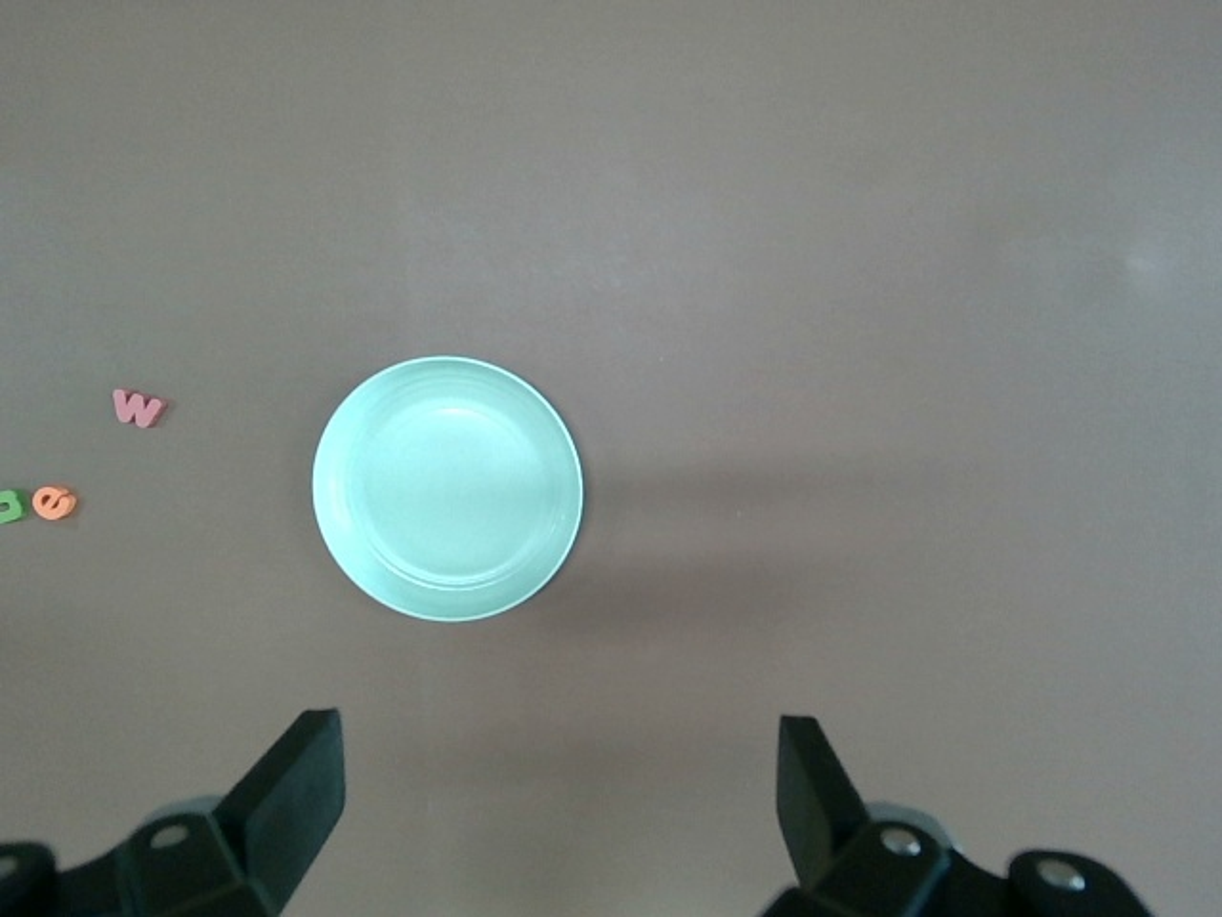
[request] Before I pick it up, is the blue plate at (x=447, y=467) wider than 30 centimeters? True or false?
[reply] False
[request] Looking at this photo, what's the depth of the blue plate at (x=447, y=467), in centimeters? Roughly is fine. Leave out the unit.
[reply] 56
